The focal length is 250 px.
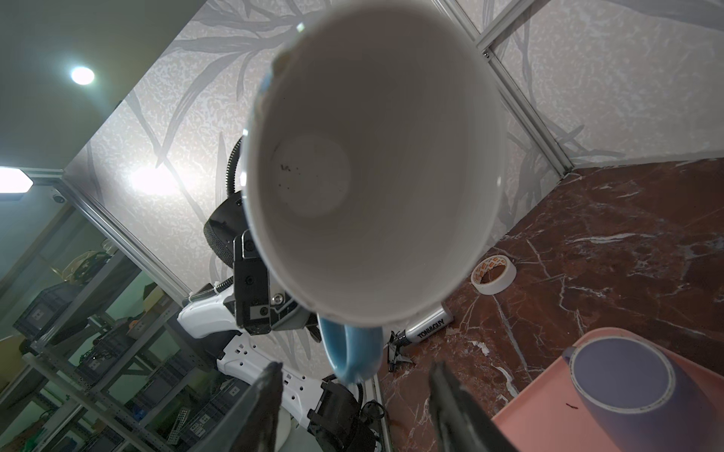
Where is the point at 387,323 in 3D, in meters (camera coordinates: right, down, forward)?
(0.010, 0.025, 0.070)

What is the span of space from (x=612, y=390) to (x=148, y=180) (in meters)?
0.964

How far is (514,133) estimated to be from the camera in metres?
0.713

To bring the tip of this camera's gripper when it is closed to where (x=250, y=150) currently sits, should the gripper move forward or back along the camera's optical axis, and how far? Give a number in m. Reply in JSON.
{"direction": "back", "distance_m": 0.040}

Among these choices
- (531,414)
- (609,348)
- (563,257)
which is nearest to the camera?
(609,348)

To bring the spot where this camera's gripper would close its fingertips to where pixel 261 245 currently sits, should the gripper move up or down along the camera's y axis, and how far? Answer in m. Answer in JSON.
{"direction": "up", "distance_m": 0.047}

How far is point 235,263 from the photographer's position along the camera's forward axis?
18.2cm

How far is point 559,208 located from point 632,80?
0.247m

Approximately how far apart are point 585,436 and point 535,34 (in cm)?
67.0

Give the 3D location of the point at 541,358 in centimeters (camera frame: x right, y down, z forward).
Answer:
(28.7, 18.5, 38.5)

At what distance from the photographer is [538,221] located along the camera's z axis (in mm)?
614

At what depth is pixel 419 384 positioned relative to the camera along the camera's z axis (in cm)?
52.0

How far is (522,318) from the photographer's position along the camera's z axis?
0.456 m

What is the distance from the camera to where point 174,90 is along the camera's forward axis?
67.0 centimetres

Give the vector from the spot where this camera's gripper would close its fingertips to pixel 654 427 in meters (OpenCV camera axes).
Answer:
(0.242, 0.098, 0.108)

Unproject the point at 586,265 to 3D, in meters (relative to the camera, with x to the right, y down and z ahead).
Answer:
(0.405, 0.060, 0.439)

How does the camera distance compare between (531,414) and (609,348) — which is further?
(531,414)

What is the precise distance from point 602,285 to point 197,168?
90.5cm

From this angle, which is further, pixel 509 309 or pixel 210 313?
pixel 509 309

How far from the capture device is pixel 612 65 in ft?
1.552

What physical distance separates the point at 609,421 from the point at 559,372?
0.139 meters

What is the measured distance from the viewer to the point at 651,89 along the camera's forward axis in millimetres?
452

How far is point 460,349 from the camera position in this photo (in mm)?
511

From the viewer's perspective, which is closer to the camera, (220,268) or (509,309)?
(509,309)

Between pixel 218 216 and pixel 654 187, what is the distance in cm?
69.8

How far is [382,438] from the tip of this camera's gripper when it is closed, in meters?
0.513

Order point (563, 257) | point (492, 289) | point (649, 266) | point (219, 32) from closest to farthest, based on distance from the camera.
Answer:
point (649, 266) < point (563, 257) < point (492, 289) < point (219, 32)
